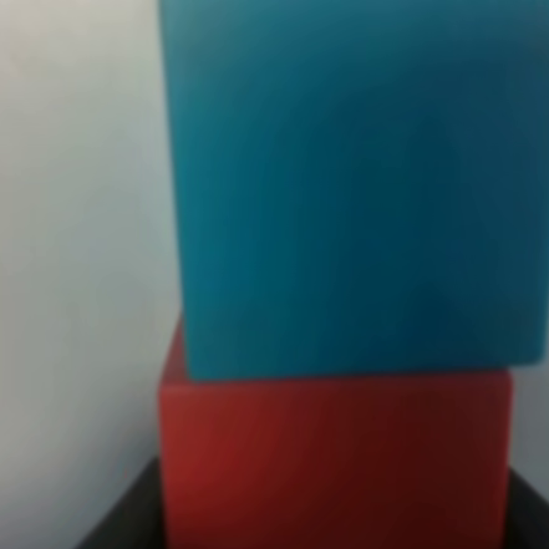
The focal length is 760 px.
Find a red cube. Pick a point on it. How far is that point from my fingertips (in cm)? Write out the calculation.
Where the fingertips would meet: at (304, 488), depth ≈ 12.0 cm
Red cube: at (345, 486), depth ≈ 9.3 cm
Ahead = object depth − fingertip depth = 9.3 − 12.0 = -2.7 cm
Right of the fingertips ≈ 0.4 cm
Down from the fingertips ≈ -0.7 cm
Distance = √(ahead² + right² + down²) = √((-2.7)² + 0.4² + (-0.7)²) = 2.8 cm
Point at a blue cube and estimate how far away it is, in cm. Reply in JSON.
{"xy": [370, 146], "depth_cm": 7.8}
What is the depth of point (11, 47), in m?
0.099
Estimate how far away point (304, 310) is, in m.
0.084
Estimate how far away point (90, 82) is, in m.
0.102
